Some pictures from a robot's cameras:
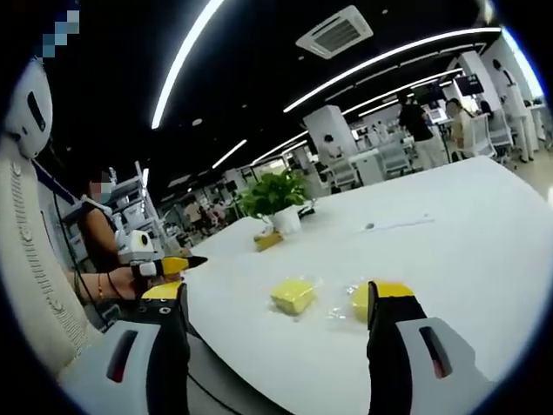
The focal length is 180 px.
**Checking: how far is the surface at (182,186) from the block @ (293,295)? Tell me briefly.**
My estimate is 6.10 m.

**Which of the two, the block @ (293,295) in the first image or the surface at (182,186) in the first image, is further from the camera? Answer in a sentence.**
The surface at (182,186) in the first image lies farther out.

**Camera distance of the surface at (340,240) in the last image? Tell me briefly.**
Looks like 0.62 m.

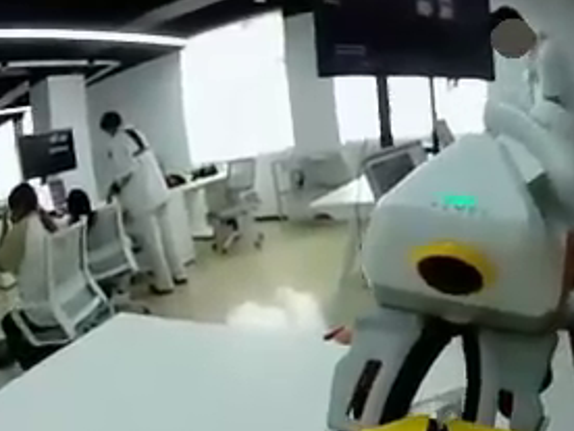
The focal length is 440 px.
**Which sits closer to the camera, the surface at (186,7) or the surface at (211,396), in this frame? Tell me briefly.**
The surface at (211,396), by the look of it.

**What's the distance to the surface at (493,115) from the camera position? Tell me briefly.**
Close to 0.15 m.

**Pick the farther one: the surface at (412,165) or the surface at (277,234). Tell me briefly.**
I think the surface at (277,234).

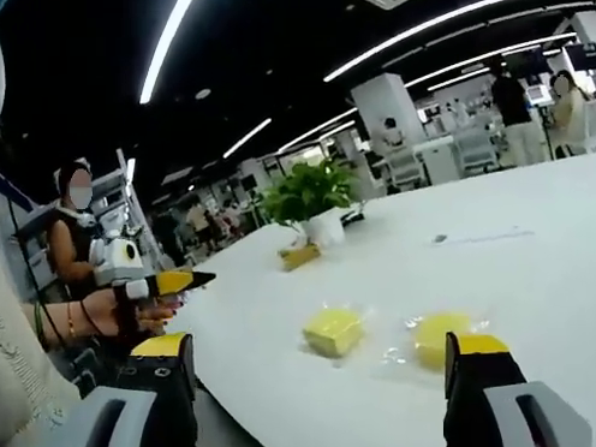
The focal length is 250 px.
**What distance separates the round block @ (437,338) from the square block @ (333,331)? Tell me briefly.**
Roughly 0.18 m in a straight line.

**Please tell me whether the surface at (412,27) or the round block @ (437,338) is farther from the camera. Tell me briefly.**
The surface at (412,27), I'd say.

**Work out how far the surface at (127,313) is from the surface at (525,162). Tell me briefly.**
My estimate is 3.13 m.

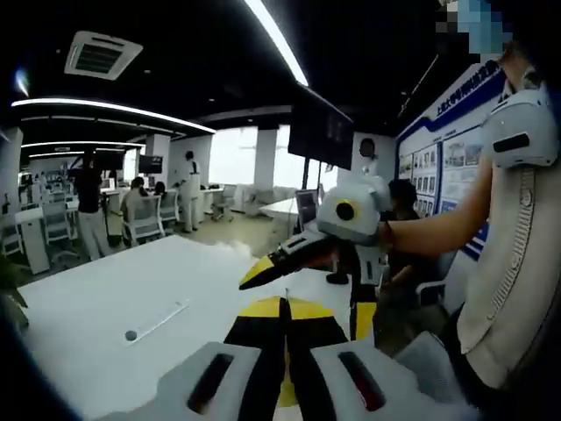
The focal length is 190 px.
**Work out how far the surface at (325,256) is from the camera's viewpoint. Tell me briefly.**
Estimated at 0.24 m.

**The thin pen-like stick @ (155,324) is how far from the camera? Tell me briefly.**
About 0.36 m from the camera.

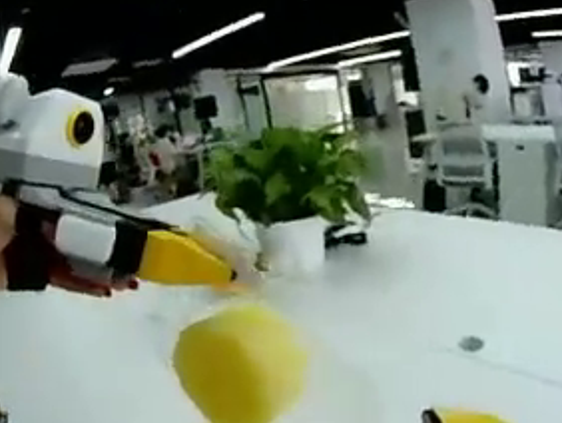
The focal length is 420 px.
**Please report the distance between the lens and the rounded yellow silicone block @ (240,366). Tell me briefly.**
That's 0.21 m.

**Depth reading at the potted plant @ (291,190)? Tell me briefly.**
I'd estimate 0.82 m.

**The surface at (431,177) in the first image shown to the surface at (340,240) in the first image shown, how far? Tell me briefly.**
About 0.63 m apart.

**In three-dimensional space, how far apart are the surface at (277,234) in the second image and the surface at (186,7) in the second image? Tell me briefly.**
I get 2.85 m.

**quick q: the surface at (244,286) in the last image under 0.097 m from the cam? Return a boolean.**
False

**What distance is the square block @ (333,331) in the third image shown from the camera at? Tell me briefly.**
Close to 0.39 m.

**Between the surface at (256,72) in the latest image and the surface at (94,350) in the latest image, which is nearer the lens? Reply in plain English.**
The surface at (94,350) in the latest image, by the look of it.

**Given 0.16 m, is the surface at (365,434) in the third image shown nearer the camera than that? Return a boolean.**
False

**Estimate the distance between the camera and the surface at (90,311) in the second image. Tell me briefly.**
Somewhere near 2.44 m.

